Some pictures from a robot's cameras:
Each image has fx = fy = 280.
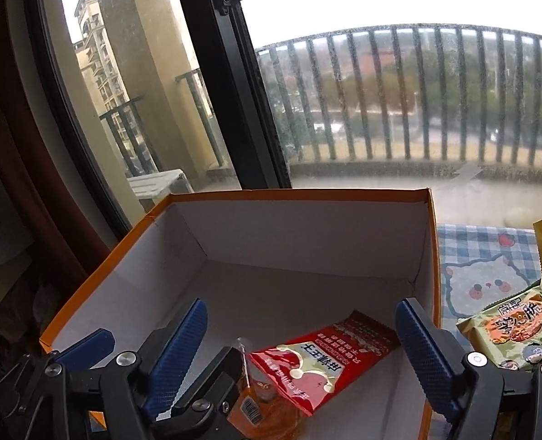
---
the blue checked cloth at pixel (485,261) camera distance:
24 centimetres
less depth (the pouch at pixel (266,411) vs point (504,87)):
the pouch at pixel (266,411)
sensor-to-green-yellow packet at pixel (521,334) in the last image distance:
13 centimetres
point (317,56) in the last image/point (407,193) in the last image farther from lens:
point (317,56) in the last image
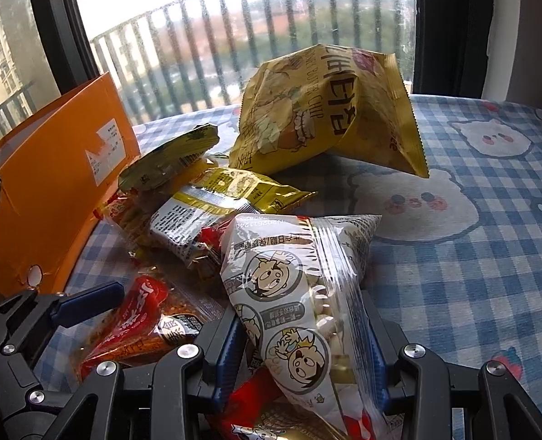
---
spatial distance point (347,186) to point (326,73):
9 centimetres
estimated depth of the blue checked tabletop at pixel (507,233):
15 centimetres
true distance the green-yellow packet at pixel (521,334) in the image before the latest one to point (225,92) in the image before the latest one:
54 centimetres
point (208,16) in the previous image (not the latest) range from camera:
38 centimetres
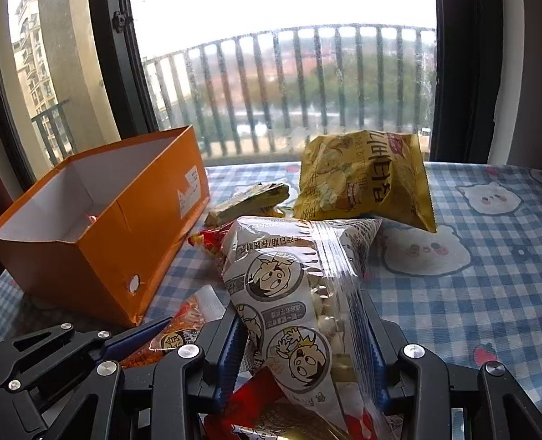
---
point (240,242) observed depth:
11 centimetres
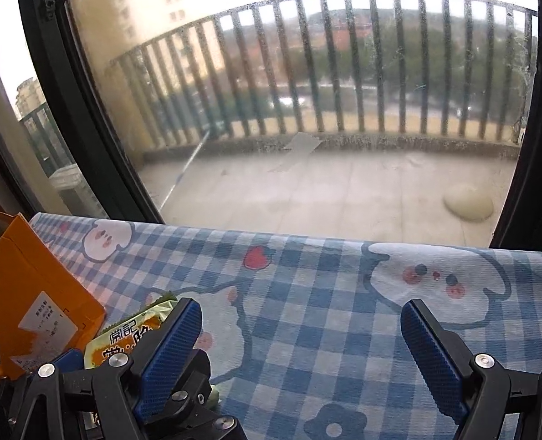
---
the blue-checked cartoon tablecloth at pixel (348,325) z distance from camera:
15 centimetres
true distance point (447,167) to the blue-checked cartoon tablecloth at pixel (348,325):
31 centimetres
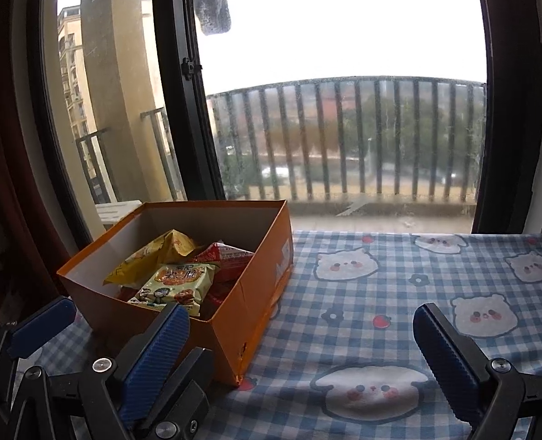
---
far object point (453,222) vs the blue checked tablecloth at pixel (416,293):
point (453,222)
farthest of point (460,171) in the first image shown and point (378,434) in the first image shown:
point (460,171) in the first image shown
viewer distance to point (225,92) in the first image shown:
47 centimetres
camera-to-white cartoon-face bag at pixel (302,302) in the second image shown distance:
9 centimetres
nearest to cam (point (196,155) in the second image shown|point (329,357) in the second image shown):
point (329,357) in the second image shown
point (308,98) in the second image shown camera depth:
19 centimetres
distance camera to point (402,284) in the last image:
36 centimetres
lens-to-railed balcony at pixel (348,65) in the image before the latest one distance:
30 centimetres
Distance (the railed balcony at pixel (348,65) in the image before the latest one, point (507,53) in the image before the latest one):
21 centimetres
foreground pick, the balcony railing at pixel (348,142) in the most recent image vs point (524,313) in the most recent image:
point (524,313) in the most recent image
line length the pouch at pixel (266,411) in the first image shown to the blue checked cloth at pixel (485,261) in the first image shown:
27 centimetres
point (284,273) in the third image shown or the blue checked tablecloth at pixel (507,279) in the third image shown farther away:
the blue checked tablecloth at pixel (507,279) in the third image shown
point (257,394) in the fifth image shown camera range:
25 centimetres
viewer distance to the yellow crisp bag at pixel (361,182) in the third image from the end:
27 centimetres
